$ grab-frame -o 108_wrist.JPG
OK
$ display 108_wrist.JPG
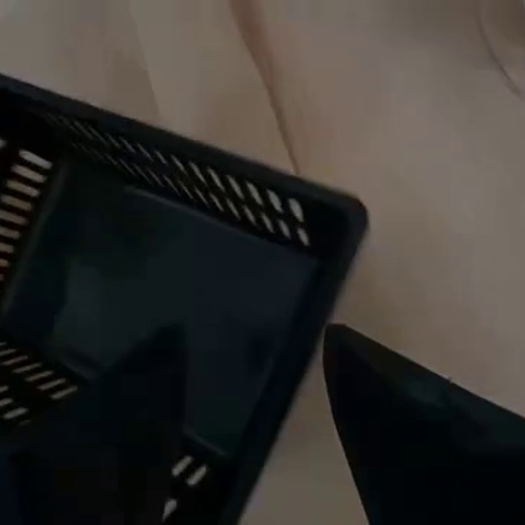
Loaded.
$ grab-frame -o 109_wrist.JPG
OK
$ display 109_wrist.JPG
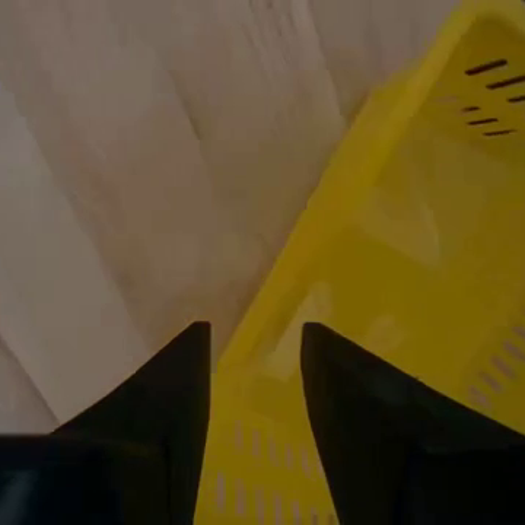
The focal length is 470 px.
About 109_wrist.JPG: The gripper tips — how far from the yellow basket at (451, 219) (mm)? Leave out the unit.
121
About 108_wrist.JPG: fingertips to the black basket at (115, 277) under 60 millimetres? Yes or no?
no
